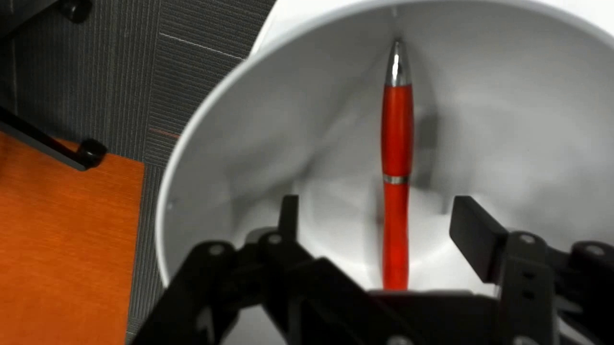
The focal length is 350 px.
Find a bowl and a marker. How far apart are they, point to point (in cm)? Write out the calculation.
Bowl: at (518, 144), depth ≈ 15.1 cm
Marker: at (397, 134), depth ≈ 14.2 cm
Offset across the image ≈ 5.4 cm
Depth offset = 15.1 − 14.2 = 0.9 cm
Distance = √(offset across the image² + depth offset²) = √(5.4² + 0.9²) = 5.5 cm
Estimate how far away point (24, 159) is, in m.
0.984
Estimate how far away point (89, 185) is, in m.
1.001
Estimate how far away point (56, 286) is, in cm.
117.1
